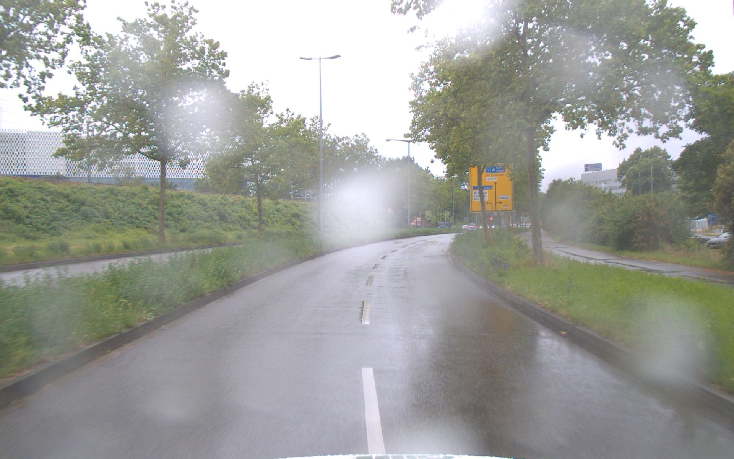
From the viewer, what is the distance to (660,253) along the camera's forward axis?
2553 cm

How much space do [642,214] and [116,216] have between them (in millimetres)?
47294

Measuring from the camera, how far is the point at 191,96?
115ft

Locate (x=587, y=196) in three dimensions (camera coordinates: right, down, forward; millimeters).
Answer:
(15950, -2118, 45955)

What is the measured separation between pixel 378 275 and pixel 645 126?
897 cm

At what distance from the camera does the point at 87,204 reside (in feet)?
184

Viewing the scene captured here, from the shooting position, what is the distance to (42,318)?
257 inches

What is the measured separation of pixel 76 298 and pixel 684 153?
30349mm

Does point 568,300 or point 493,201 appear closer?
point 568,300

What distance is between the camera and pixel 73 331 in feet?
21.7

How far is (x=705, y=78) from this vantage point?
1578 cm

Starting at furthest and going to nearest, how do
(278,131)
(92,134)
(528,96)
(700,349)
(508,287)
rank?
(278,131) → (92,134) → (528,96) → (508,287) → (700,349)

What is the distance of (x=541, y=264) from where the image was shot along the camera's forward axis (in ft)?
57.2

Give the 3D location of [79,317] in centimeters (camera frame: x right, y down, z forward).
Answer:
(-335, 100, 704)

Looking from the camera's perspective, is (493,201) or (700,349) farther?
(493,201)

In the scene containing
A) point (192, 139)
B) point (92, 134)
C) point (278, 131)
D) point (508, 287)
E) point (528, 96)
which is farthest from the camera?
point (278, 131)

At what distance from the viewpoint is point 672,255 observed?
2370cm

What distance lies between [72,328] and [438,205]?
1440 inches

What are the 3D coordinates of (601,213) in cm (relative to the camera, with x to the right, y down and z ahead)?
(1336, -67, 3607)

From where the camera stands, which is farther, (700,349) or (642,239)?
(642,239)

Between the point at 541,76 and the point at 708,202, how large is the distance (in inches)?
349

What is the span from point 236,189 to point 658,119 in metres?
43.0

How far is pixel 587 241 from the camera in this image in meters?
37.4
